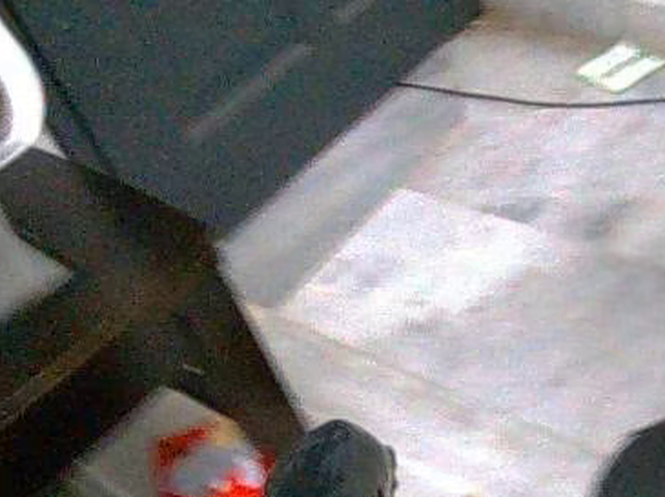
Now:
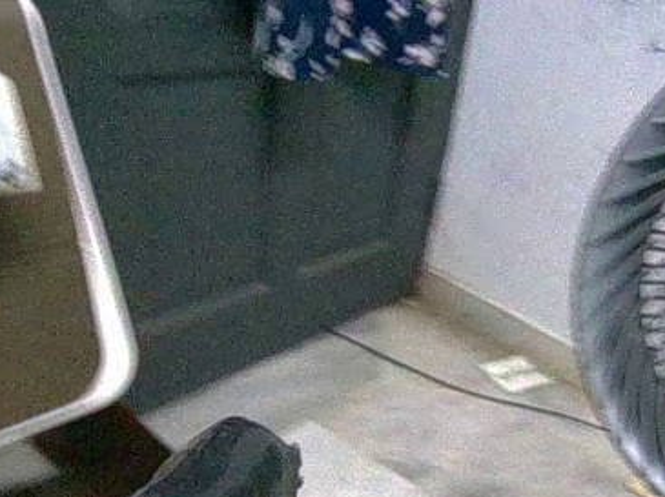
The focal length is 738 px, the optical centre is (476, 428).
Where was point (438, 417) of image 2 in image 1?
[539, 144]
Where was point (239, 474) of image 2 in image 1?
on the gripper
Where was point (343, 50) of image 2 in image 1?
out of view
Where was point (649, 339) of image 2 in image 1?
out of view
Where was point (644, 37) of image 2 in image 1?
out of view
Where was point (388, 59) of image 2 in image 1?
out of view
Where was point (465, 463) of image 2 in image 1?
[581, 186]
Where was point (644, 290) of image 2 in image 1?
out of view
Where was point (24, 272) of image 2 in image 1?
out of view
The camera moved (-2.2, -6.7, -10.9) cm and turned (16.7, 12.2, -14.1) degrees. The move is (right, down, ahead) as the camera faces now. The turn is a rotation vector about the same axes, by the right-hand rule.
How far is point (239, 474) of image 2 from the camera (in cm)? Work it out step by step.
In image 1: it moves with the camera, so can't triangulate
Depth by eye ~ 8.1 cm
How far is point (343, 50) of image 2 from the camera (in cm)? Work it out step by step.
In image 1: out of view, so can't triangulate
Depth by eye ~ 95.6 cm
